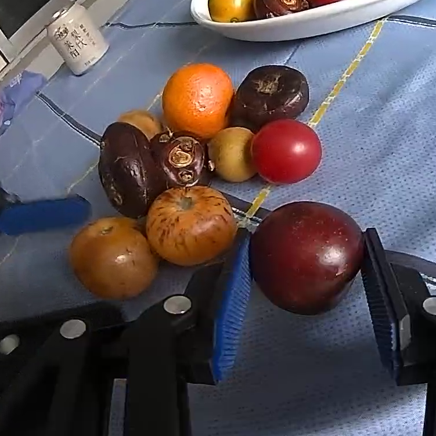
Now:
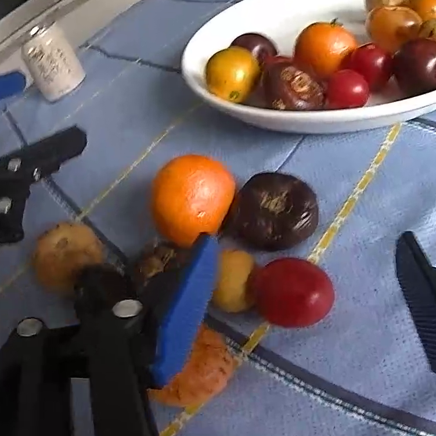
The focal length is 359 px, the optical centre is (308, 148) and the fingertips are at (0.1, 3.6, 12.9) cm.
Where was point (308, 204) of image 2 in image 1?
[297, 82]
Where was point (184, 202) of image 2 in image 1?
[188, 99]
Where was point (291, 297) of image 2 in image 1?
[282, 151]
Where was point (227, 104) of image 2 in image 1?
[227, 24]
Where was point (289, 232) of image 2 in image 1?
[282, 106]
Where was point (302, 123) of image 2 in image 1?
[290, 26]
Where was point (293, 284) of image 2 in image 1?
[283, 139]
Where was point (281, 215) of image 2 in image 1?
[274, 94]
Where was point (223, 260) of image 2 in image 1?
[224, 134]
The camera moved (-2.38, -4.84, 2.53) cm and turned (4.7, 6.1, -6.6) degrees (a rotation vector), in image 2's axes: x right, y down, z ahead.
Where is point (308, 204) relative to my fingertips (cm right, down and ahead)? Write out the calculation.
Same point in image 1: (297, 82)
Lens distortion: small
Corrected for the turn = (297, 82) rotated by (-4.7, -6.1, 6.6) degrees = (265, 109)
Disparity in y = 109 - 204 = -95 px
Pixels from centre = 109 - 148 = -39 px
Depth = (focal length · move down - pixels from centre · move ahead) / disparity = (359 · (-4.84) - (-39) · 2.53) / (-95) = (-1737.56 - (-98.67)) / (-95) = -1638.89 / (-95) = 17.3 cm
Right of the camera = (x - centre x) · depth / focal length = (308 - 308) · 17.3 / 359 = 0.0 cm
Down from the camera = (y - centre y) · depth / focal length = (204 - 148) · 17.3 / 359 = 2.7 cm
From the fingertips = (right, down, depth) - fingertips = (0.0, 2.7, 17.3) - (0.1, 3.6, 12.9) = (-0.1, -0.9, 4.4) cm
Between the fingers? no
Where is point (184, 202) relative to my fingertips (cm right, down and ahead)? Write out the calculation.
Same point in image 1: (188, 99)
Lens distortion: too large to triangulate
Depth by eye ≈ 16.0 cm
Right of the camera ≈ -5.8 cm
Down from the camera ≈ 2.6 cm
From the fingertips = (right, down, depth) - fingertips = (-5.8, 2.6, 16.0) - (0.1, 3.6, 12.9) = (-5.9, -1.0, 3.1) cm
Between the fingers? no
